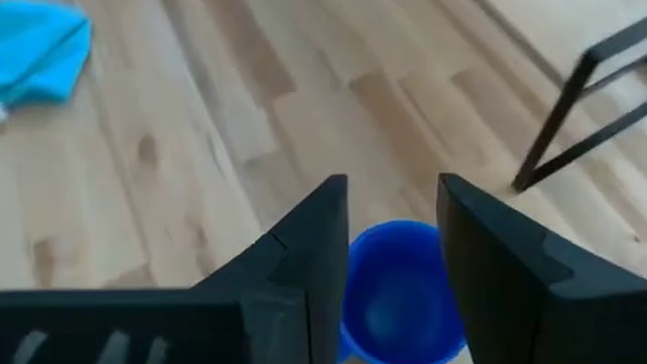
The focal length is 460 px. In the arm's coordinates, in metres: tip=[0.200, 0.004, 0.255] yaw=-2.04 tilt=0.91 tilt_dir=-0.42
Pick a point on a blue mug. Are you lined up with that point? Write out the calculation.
Blue mug: at (391, 300)
Where the gripper would land if lowered vertically: (395, 333)
Gap right in the image: about -0.002 m
Gap up in the image: about 0.024 m
Image right, in the arm's axes = (cos(yaw), sin(yaw)) = (cos(-2.04), sin(-2.04)) = (-0.452, -0.892)
Image up, in the arm's axes = (-sin(yaw), cos(yaw)) = (0.892, -0.452)
Move = gap right * image right + gap up * image up = -0.002 * (-0.452, -0.892) + 0.024 * (0.892, -0.452) = (0.022, -0.009) m
New position = tip + move = (0.200, 0.004) + (0.022, -0.009) = (0.222, -0.005) m
Length of the move = sqrt(0.022^2 + (-0.009)^2) = 0.024 m
Lined up (within 0.02 m)? 0.024 >= 0.02, so no
